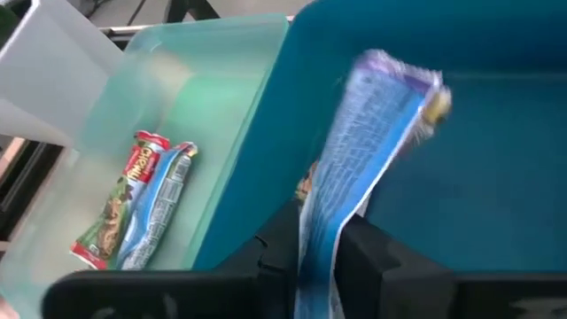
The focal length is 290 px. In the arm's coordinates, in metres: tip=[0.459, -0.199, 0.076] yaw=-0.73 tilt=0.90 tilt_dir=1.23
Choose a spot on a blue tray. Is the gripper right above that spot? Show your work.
Blue tray: pixel (496, 133)
Where the gripper would land: (362, 244)
Gap right in the picture ≈ 0.087 m
Gap up in the picture ≈ 0.058 m
Picture right, in the arm's axes = (cos(yaw), sin(yaw)) = (cos(-0.73), sin(-0.73)) = (0.745, -0.667)
Picture up, in the arm's axes = (-sin(yaw), cos(yaw)) = (0.667, 0.745)
Move = gap right × picture right + gap up × picture up = 0.087 × (0.745, -0.667) + 0.058 × (0.667, 0.745) = (0.104, -0.015) m
New position = tip + move = (0.459, -0.199) + (0.104, -0.015) = (0.563, -0.214) m
Distance to move = √(0.104² + (-0.015)²) = 0.105 m
Lined up (within 0.02 m)? 0.105 ≥ 0.02, so no
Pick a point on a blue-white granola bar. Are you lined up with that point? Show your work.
Blue-white granola bar: pixel (368, 151)
Where the gripper would land: (362, 244)
Gap right in the picture ≈ 0.027 m
Gap up in the picture ≈ 0.007 m
Picture right, in the arm's axes = (cos(yaw), sin(yaw)) = (cos(-0.73), sin(-0.73)) = (0.745, -0.667)
Picture up, in the arm's axes = (-sin(yaw), cos(yaw)) = (0.667, 0.745)
Move = gap right × picture right + gap up × picture up = 0.027 × (0.745, -0.667) + 0.007 × (0.667, 0.745) = (0.025, -0.013) m
New position = tip + move = (0.459, -0.199) + (0.025, -0.013) = (0.484, -0.212) m
Distance to move = √(0.025² + (-0.013)²) = 0.028 m
Lined up (within 0.02 m)? 0.028 ≥ 0.02, so no
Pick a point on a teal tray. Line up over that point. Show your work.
Teal tray: pixel (217, 115)
Where the gripper would land: (362, 244)
Gap right in the picture ≈ -0.127 m
Gap up in the picture ≈ 0.132 m
Picture right, in the arm's axes = (cos(yaw), sin(yaw)) = (cos(-0.73), sin(-0.73)) = (0.745, -0.667)
Picture up, in the arm's axes = (-sin(yaw), cos(yaw)) = (0.667, 0.745)
Move = gap right × picture right + gap up × picture up = -0.127 × (0.745, -0.667) + 0.132 × (0.667, 0.745) = (-0.007, 0.183) m
New position = tip + move = (0.459, -0.199) + (-0.007, 0.183) = (0.452, -0.016) m
Distance to move = √((-0.007)² + 0.183²) = 0.183 m
Lined up before moving (within 0.02 m)? 0.183 ≥ 0.02, so no
